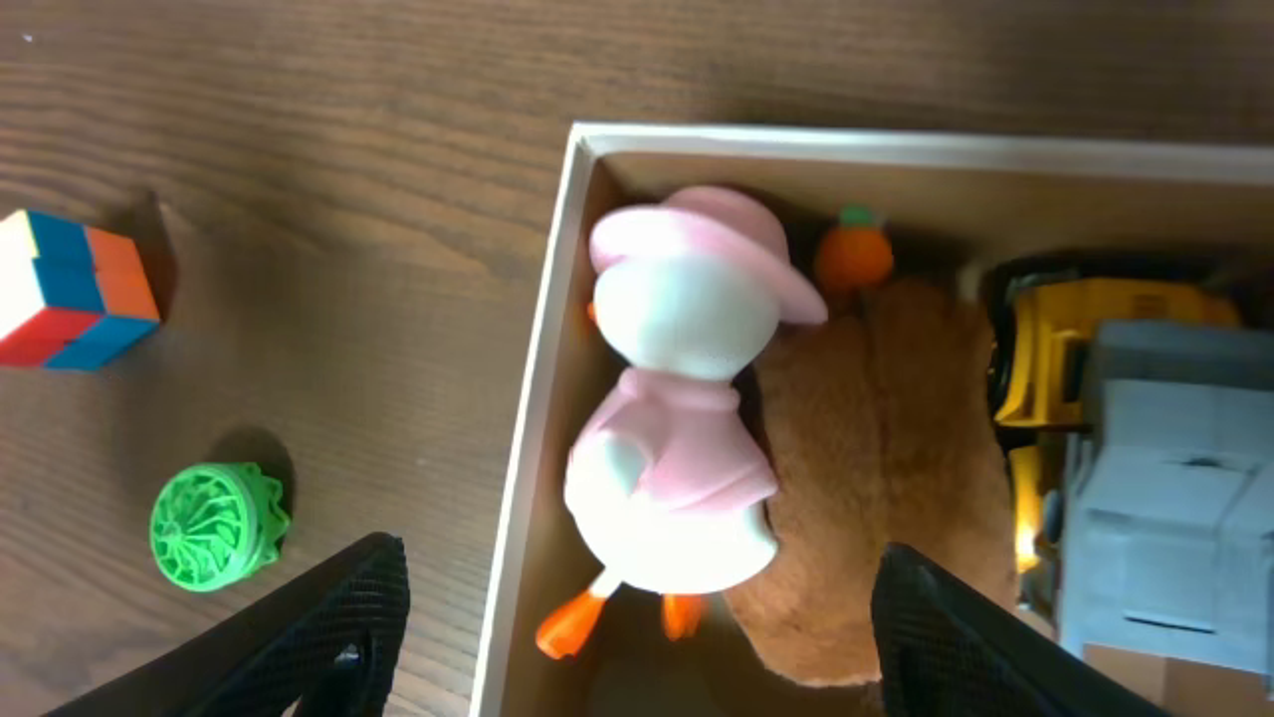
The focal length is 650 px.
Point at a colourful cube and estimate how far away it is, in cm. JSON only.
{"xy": [76, 301], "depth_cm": 27.1}
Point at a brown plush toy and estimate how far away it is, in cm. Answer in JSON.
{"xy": [886, 457], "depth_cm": 14.9}
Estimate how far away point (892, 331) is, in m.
0.163
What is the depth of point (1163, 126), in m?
0.215
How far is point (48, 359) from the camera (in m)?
0.286
